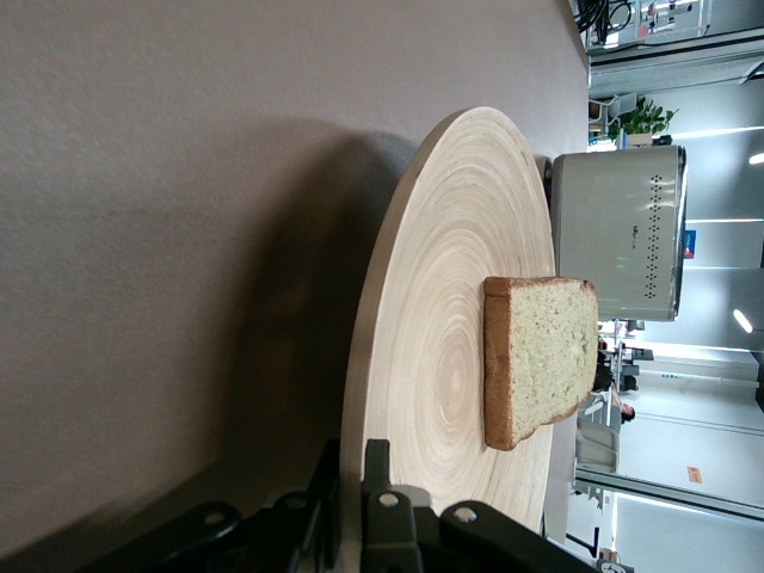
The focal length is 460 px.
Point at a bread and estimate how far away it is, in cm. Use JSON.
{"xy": [540, 321], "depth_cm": 30.2}
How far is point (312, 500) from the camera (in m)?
0.119
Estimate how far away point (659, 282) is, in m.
0.613
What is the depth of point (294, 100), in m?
0.176
